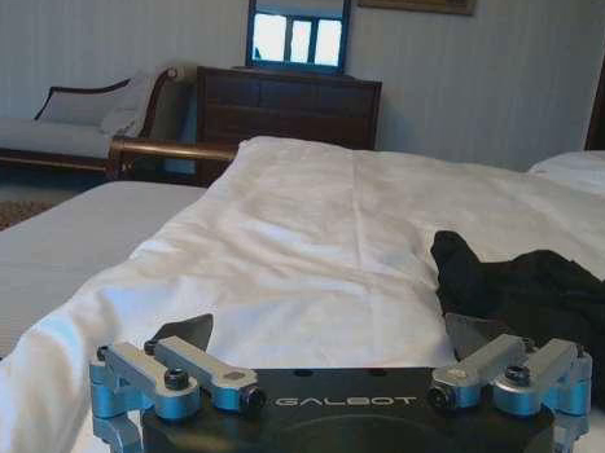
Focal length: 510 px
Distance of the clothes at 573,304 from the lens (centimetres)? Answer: 48.2
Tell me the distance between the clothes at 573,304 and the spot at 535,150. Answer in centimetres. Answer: 355.1
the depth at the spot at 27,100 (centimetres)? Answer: 376.8
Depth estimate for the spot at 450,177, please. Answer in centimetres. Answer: 130.2
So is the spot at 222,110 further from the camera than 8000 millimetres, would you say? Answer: no
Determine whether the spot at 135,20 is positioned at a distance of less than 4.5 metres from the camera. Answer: yes
